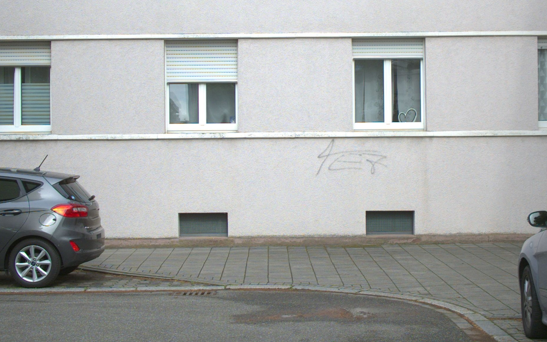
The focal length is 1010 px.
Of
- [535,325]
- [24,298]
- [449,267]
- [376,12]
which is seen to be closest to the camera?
[535,325]

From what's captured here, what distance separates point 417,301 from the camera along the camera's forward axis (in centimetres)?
1087

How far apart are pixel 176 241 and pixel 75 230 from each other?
160 inches

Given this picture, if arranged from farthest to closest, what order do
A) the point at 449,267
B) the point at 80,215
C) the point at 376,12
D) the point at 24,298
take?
1. the point at 376,12
2. the point at 449,267
3. the point at 80,215
4. the point at 24,298

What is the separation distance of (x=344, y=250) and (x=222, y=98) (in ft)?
10.8

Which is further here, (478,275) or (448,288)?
(478,275)

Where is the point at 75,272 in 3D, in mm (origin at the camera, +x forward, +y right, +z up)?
(13699, -2696, -1371)

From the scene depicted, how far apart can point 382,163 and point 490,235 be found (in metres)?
2.09

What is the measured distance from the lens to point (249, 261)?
14.5 meters

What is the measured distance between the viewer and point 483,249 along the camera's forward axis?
15.6 metres

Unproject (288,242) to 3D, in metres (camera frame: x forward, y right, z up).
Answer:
(16.22, 0.24, -1.14)

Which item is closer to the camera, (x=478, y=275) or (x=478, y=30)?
(x=478, y=275)

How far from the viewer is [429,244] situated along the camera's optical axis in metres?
16.2

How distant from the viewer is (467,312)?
33.2 feet

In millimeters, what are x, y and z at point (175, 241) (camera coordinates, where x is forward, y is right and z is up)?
(16214, -1585, -1125)

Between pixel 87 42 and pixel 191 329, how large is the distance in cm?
838

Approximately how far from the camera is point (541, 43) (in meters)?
16.2

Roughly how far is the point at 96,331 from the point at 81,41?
8.28 metres

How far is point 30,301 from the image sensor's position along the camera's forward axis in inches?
438

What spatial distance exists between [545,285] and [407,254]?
279 inches

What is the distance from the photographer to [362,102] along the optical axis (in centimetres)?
1656

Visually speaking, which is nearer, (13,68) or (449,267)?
(449,267)

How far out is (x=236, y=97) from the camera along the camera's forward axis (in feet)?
54.3
